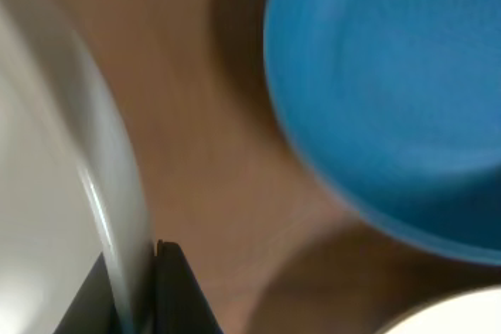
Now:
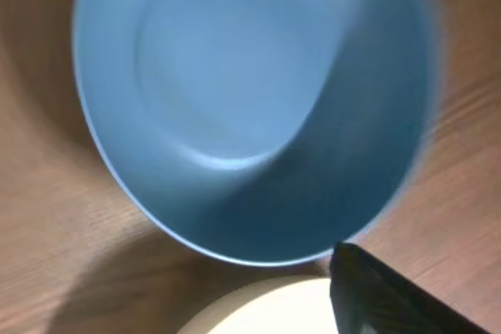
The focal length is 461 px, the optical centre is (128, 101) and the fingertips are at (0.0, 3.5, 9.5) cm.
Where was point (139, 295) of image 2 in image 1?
[347, 284]
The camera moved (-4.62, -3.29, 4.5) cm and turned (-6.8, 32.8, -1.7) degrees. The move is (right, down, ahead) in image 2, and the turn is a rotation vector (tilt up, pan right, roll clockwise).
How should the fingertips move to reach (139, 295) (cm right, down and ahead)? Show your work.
In image 1: (347, 284)
Lens distortion: small
With the camera's turn undone = (347, 284) rotated by (6.8, -32.8, 1.7) degrees = (61, 211)
Shift in y = 211 - 295 = -84 px
Pixels from centre = 211 - 101 = 110 px
Depth = (focal length * move down - pixels from centre * move ahead) / shift = (461 * (-3.29) - 110 * 4.5) / (-84) = (-1516.69 - 495) / (-84) = -2011.69 / (-84) = 23.9 cm
Right of the camera = (x - centre x) * depth / focal length = (139 - 128) * 23.9 / 461 = 0.6 cm
Down from the camera = (y - centre y) * depth / focal length = (295 - 101) * 23.9 / 461 = 10.1 cm
Offset = (right, down, depth) - fingertips = (0.6, 10.1, 23.9) - (0.0, 3.5, 9.5) = (0.6, 6.6, 14.4) cm
Between the fingers? no
